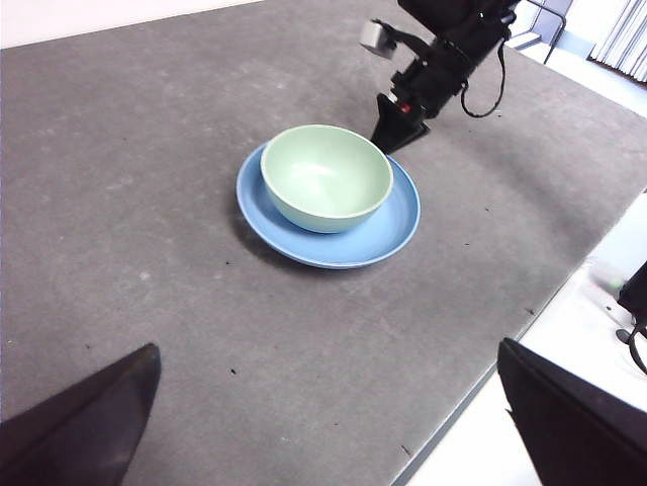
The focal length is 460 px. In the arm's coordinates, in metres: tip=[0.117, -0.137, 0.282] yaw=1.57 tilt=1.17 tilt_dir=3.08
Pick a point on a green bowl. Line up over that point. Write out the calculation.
Green bowl: at (327, 176)
Going straight down, the gripper lands: below the image
Offset right in the image ~ 0.023 m
Offset up in the image ~ 0.389 m
Image right, in the arm's axes = (cos(yaw), sin(yaw)) = (cos(1.57), sin(1.57)) = (0.001, 1.000)
Image up, in the arm's axes = (-sin(yaw), cos(yaw)) = (-1.000, 0.001)
Move = offset right * image right + offset up * image up = 0.023 * (0.001, 1.000) + 0.389 * (-1.000, 0.001) = (-0.389, 0.023) m
Goal = tip + move = (0.117, -0.137) + (-0.389, 0.023) = (-0.272, -0.114) m
Distance to move = sqrt((-0.389)**2 + 0.023**2) = 0.390 m
Lined up already (within 0.02 m)? 0.390 >= 0.02, so no
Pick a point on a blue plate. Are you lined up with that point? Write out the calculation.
Blue plate: at (371, 242)
Going straight down, the gripper lands: below the image
Offset right in the image ~ 0.077 m
Offset up in the image ~ 0.302 m
Image right, in the arm's axes = (cos(yaw), sin(yaw)) = (cos(1.57), sin(1.57)) = (0.001, 1.000)
Image up, in the arm's axes = (-sin(yaw), cos(yaw)) = (-1.000, 0.001)
Move = offset right * image right + offset up * image up = 0.077 * (0.001, 1.000) + 0.302 * (-1.000, 0.001) = (-0.302, 0.077) m
Goal = tip + move = (0.117, -0.137) + (-0.302, 0.077) = (-0.185, -0.060) m
Distance to move = sqrt((-0.302)**2 + 0.077**2) = 0.312 m
Lined up (within 0.02 m)? 0.312 >= 0.02, so no
